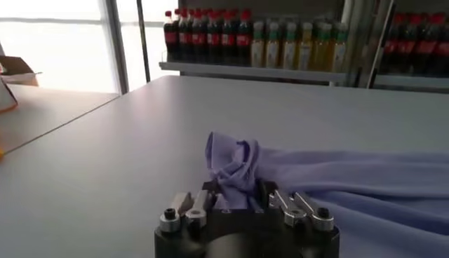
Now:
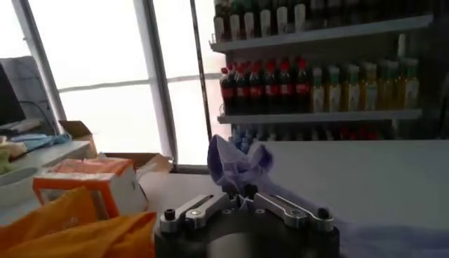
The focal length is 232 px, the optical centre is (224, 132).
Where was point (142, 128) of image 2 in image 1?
[93, 74]
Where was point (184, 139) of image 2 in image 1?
[137, 89]
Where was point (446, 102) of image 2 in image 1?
[361, 66]
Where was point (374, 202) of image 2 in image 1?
[225, 117]
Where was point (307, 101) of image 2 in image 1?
[247, 54]
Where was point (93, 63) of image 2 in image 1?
out of view
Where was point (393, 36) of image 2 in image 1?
[340, 2]
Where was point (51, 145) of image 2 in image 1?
out of view
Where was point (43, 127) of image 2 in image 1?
out of view
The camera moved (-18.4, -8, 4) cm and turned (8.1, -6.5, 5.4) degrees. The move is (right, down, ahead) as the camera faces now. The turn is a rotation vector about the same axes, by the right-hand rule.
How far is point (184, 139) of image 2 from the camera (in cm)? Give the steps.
Match in image 1: (137, 89)
Lens distortion: small
Corrected for the turn = (137, 89) rotated by (-8.1, 6.5, -5.4) degrees = (165, 130)
Disparity in x = 165 − 184 = -19 px
Pixels from centre = 165 − 224 = -59 px
Depth = (focal length × move right − pixels from centre × move ahead) / disparity = (232 × (-18.4) − (-59) × 4) / (-19) = (-4268.8 − (-236)) / (-19) = -4032.8 / (-19) = 212.3 cm
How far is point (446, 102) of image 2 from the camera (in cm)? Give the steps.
Match in image 1: (361, 66)
Lens distortion: small
Corrected for the turn = (361, 66) rotated by (-8.1, 6.5, -5.4) degrees = (388, 83)
Disparity in x = 388 − 446 = -58 px
Pixels from centre = 388 − 224 = 164 px
Depth = (focal length × move right − pixels from centre × move ahead) / disparity = (232 × (-18.4) − 164 × 4) / (-58) = (-4268.8 − 656) / (-58) = -4924.8 / (-58) = 84.9 cm
